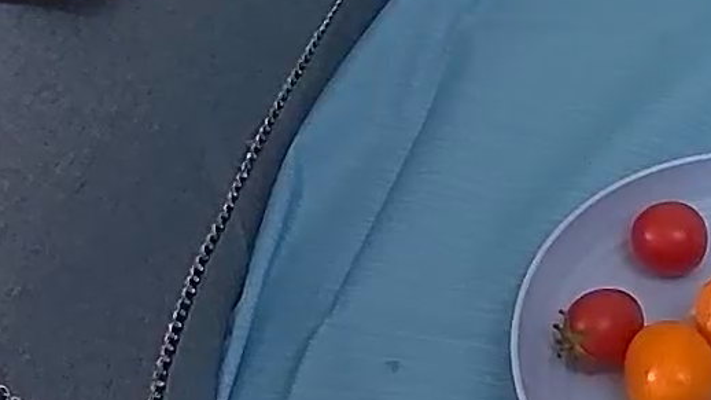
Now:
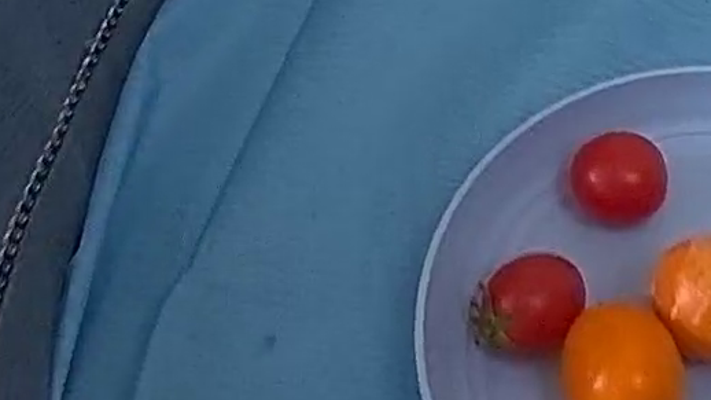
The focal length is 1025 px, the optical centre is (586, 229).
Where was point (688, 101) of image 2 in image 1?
out of view
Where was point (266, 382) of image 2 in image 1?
[392, 395]
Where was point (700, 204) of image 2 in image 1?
out of view
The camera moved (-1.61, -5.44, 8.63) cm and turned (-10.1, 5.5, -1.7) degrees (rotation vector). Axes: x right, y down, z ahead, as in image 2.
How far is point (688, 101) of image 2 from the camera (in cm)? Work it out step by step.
Match in image 1: out of view, so can't triangulate
Depth ~ 35.0 cm
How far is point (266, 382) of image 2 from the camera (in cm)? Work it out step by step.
Match in image 1: (392, 395)
Lens distortion: too large to triangulate
Depth ~ 30.2 cm
